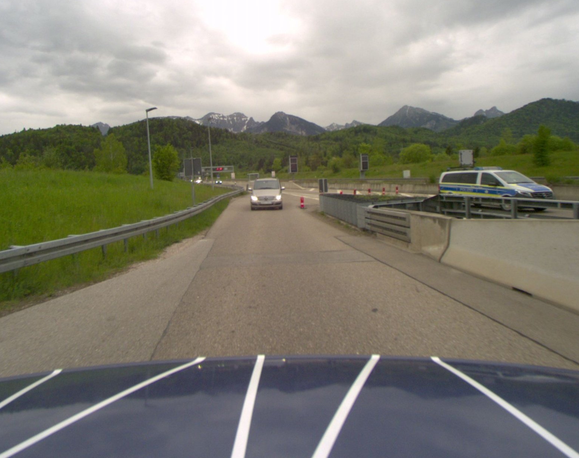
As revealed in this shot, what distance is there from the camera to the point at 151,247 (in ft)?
30.0

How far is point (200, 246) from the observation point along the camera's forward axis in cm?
973

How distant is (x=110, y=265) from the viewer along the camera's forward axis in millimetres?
7170

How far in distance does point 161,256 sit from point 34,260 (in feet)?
11.3

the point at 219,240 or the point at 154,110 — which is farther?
the point at 154,110

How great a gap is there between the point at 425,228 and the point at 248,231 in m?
6.48

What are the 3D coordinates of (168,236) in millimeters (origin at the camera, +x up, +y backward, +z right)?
(-197, -9506, -3486)

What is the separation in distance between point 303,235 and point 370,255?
3295mm

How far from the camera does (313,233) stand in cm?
1142

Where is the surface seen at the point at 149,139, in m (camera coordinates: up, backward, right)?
(6.32, -22.67, -9.98)

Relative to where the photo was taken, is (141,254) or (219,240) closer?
(141,254)

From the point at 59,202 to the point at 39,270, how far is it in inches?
279

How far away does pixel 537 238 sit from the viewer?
15.5ft

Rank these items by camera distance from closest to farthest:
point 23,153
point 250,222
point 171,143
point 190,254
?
point 190,254 → point 250,222 → point 23,153 → point 171,143

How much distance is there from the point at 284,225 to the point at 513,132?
230 feet

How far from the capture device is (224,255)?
27.2 ft

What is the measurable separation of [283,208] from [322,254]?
13.2m

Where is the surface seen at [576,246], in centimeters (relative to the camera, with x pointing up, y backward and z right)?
(-17, -424, 326)

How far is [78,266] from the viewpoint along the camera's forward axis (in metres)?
6.28

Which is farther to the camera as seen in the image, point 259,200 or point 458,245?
point 259,200

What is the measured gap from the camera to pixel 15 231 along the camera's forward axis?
7.49 m

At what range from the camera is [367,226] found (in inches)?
416

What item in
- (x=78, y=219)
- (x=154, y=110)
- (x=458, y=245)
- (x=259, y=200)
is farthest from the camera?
(x=154, y=110)
